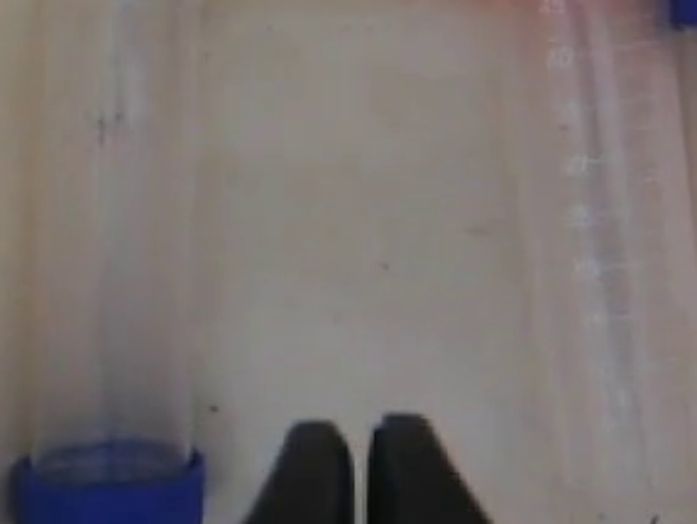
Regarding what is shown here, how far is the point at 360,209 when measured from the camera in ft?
0.737

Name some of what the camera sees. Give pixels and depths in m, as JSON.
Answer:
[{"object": "orange-capped tube", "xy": [605, 192], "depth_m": 0.220}]

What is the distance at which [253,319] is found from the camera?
0.761 ft

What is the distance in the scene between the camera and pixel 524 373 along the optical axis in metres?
0.225

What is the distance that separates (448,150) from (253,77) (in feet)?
0.131

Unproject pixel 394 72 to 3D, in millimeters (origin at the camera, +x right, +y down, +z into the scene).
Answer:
(9, -35, 221)

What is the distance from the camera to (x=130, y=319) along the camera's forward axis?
0.231 m

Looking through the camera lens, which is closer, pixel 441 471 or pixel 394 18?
pixel 441 471

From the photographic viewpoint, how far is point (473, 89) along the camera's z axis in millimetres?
219

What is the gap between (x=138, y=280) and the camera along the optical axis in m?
0.231

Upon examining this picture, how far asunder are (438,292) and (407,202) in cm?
1.8

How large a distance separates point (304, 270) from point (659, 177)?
2.67 inches

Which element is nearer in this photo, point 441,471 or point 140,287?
point 441,471

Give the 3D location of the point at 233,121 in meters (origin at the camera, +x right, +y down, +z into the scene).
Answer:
(-0.022, -0.027, 0.228)

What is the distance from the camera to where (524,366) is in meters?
0.225

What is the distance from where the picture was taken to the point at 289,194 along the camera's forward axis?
0.229m

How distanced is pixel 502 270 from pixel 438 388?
0.025 meters
